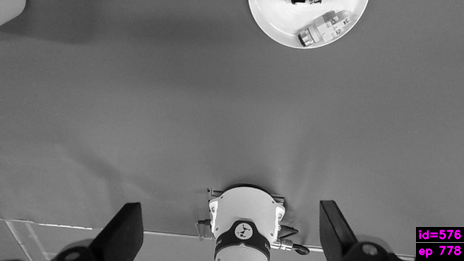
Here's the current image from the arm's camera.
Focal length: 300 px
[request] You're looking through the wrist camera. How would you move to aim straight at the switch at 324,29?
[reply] Right 12.7 centimeters and up 12.9 centimeters.
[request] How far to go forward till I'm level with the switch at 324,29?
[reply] Approximately 31.4 centimeters.
